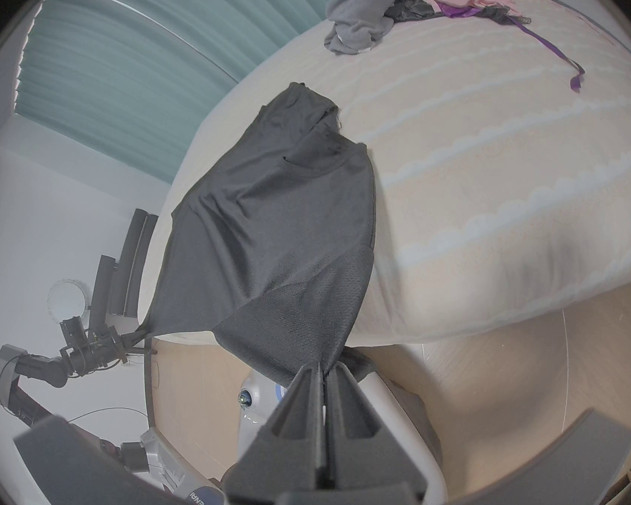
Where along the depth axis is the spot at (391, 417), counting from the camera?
0.242 meters.

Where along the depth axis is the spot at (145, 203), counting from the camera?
1.849 meters.

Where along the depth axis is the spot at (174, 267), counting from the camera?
0.422 meters.

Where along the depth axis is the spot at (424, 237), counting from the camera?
0.136 meters.

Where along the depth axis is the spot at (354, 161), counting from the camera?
0.194 meters.

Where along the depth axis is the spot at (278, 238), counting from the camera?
0.218 meters.

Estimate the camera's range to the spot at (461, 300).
That's 0.114 meters.

